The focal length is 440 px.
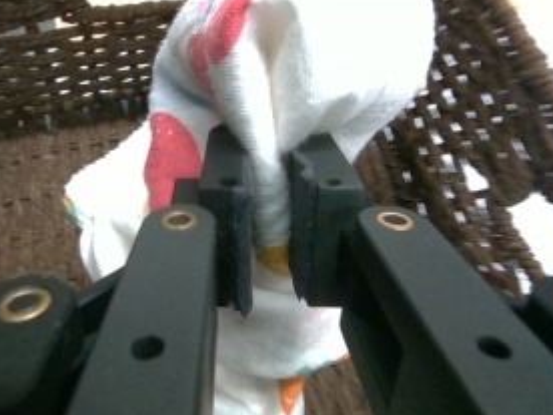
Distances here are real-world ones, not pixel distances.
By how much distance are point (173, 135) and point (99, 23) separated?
0.465ft

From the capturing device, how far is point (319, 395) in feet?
0.69

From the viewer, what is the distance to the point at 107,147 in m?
0.25

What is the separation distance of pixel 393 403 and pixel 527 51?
0.16 meters

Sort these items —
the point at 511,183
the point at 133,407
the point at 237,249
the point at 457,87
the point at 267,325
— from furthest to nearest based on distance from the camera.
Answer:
the point at 457,87 → the point at 511,183 → the point at 267,325 → the point at 237,249 → the point at 133,407

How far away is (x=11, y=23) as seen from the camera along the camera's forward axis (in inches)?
7.79

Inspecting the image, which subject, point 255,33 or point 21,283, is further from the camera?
point 255,33

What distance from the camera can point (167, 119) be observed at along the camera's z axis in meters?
0.12

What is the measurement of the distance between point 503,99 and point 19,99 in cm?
25.0

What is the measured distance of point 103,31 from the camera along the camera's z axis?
22.1 centimetres

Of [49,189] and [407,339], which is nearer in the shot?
[407,339]

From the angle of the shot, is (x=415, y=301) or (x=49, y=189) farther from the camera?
(x=49, y=189)

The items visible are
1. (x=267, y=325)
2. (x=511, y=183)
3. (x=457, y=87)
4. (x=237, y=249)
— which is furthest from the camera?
(x=457, y=87)

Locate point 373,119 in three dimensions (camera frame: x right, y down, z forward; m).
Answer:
(0.024, -0.023, 0.114)

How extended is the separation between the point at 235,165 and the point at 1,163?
207 mm

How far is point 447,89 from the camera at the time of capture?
0.22m

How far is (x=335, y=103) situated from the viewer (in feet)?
0.33

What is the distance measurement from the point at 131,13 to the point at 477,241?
0.676ft

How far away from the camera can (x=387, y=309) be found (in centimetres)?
7.1

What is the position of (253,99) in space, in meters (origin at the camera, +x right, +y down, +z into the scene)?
(-0.005, -0.024, 0.095)

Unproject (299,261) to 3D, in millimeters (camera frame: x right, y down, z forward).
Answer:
(5, 12, 98)

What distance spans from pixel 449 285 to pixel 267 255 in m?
0.05

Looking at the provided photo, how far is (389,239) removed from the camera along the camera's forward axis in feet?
0.25
